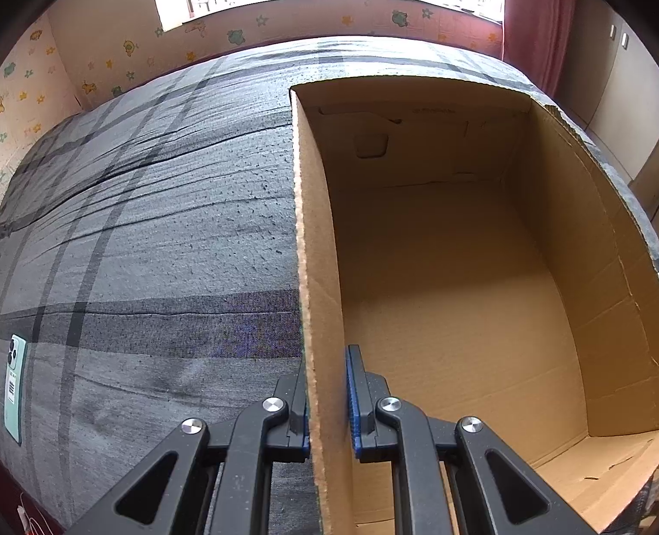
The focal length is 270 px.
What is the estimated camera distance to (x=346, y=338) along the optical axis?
179mm

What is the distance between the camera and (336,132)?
0.194 meters

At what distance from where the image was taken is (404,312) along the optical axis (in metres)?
0.185

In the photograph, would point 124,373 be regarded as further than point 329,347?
Yes

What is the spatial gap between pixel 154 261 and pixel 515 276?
0.341 metres

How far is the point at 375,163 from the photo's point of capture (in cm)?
22.5

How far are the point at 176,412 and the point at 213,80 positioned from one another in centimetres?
66.0

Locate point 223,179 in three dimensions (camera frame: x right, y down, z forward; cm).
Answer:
(-12.2, -10.4, 27.9)

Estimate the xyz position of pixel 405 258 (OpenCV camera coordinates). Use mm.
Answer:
(61, -8, 207)

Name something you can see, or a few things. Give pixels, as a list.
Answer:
- phone [14,388]

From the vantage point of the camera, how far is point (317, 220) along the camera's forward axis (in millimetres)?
113

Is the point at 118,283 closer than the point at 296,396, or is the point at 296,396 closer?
the point at 296,396

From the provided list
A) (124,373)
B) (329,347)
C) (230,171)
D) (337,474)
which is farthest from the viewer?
(230,171)

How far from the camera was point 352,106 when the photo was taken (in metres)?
0.175

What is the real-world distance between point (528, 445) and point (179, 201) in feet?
1.358

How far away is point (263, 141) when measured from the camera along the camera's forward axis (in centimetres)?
31.0

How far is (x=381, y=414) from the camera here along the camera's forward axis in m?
0.073

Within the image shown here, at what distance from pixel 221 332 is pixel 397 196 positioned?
0.641 feet
